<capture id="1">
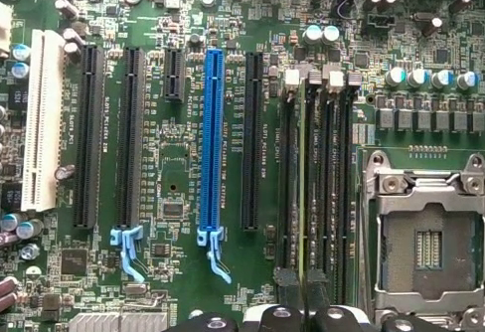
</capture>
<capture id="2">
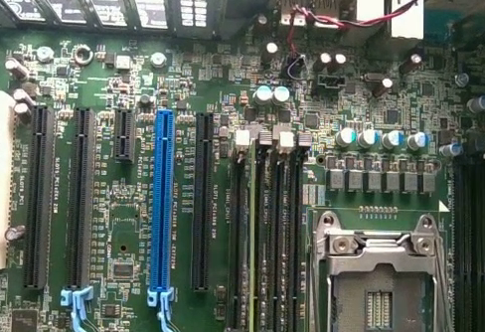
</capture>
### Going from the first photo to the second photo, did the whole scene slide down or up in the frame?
down

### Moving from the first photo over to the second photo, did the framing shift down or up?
up

